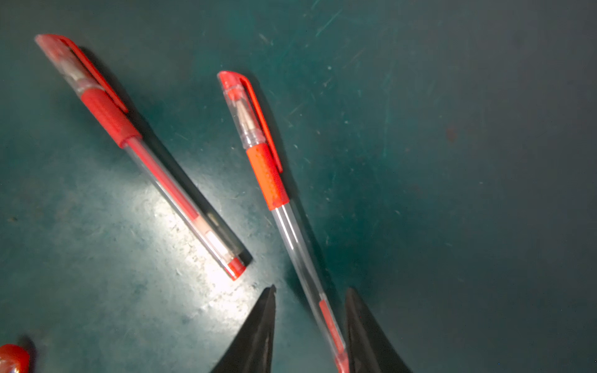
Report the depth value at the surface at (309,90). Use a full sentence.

The surface at (309,90) lies at roughly 0.109 metres from the camera.

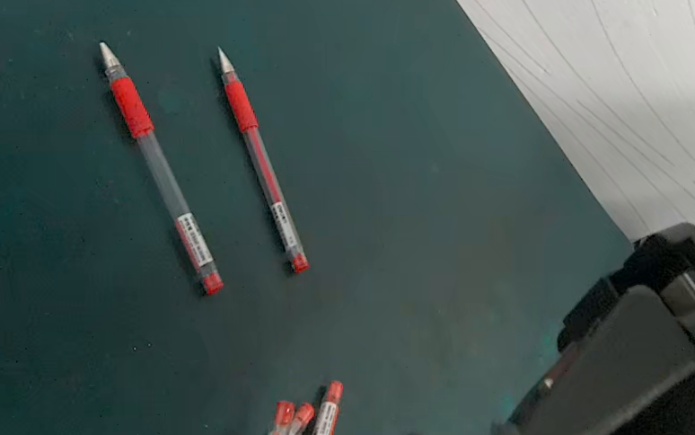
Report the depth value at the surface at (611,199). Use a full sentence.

The surface at (611,199) lies at roughly 0.674 metres from the camera.

